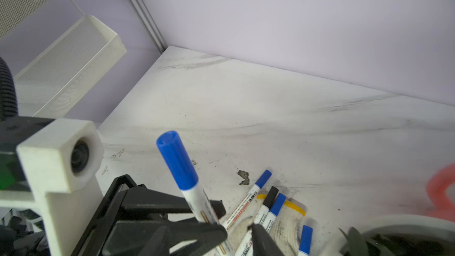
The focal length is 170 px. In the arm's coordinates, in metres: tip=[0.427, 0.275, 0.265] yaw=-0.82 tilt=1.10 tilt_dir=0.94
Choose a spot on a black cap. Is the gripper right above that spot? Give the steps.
Black cap: at (268, 201)
Going straight down, the gripper lands at: (222, 240)
Offset right in the picture ≈ 0.035 m
Offset up in the picture ≈ 0.065 m
Picture right, in the arm's axes = (cos(yaw), sin(yaw)) = (cos(-0.82), sin(-0.82)) = (0.682, -0.731)
Picture up, in the arm's axes = (-sin(yaw), cos(yaw)) = (0.731, 0.682)
Move = offset right × picture right + offset up × picture up = 0.035 × (0.682, -0.731) + 0.065 × (0.731, 0.682) = (0.071, 0.019) m
Goal = tip + move = (0.427, 0.275) + (0.071, 0.019) = (0.498, 0.294) m
Distance to move = √(0.071² + 0.019²) = 0.073 m
Lined up (within 0.02 m)? 0.073 ≥ 0.02, so no
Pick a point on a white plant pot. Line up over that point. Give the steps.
White plant pot: at (368, 229)
Going straight down, the gripper lands at: (222, 240)
Offset right in the picture ≈ 0.109 m
Offset up in the picture ≈ 0.007 m
Picture right, in the arm's axes = (cos(yaw), sin(yaw)) = (cos(-0.82), sin(-0.82)) = (0.682, -0.731)
Picture up, in the arm's axes = (-sin(yaw), cos(yaw)) = (0.731, 0.682)
Move = offset right × picture right + offset up × picture up = 0.109 × (0.682, -0.731) + 0.007 × (0.731, 0.682) = (0.079, -0.075) m
Goal = tip + move = (0.427, 0.275) + (0.079, -0.075) = (0.506, 0.200) m
Distance to move = √(0.079² + (-0.075)²) = 0.109 m
Lined up before moving (within 0.02 m)? 0.109 ≥ 0.02, so no
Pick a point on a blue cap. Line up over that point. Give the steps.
Blue cap: at (169, 143)
Going straight down, the gripper lands at: (222, 240)
Offset right in the picture ≈ -0.008 m
Offset up in the picture ≈ 0.037 m
Picture right, in the arm's axes = (cos(yaw), sin(yaw)) = (cos(-0.82), sin(-0.82)) = (0.682, -0.731)
Picture up, in the arm's axes = (-sin(yaw), cos(yaw)) = (0.731, 0.682)
Move = offset right × picture right + offset up × picture up = -0.008 × (0.682, -0.731) + 0.037 × (0.731, 0.682) = (0.022, 0.031) m
Goal = tip + move = (0.427, 0.275) + (0.022, 0.031) = (0.449, 0.306) m
Distance to move = √(0.022² + 0.031²) = 0.038 m
Lined up before moving (within 0.02 m)? 0.038 ≥ 0.02, so no
